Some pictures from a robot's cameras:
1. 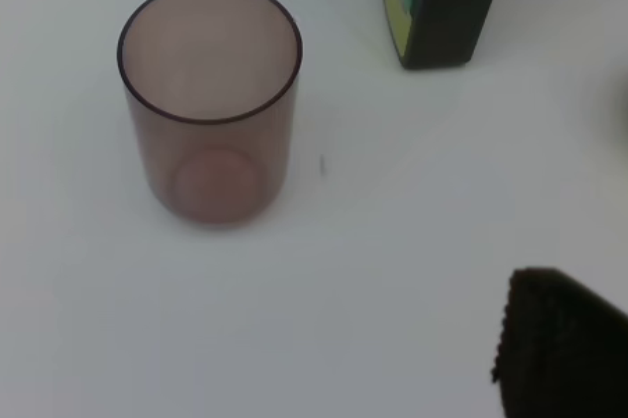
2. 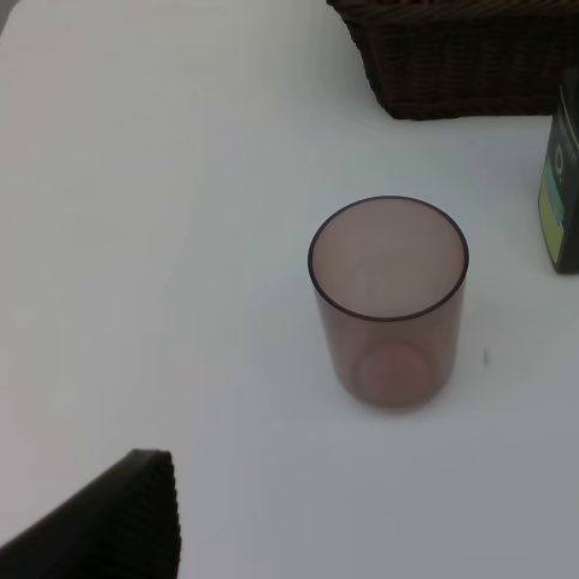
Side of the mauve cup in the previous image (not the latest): left.
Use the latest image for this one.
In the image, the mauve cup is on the right.
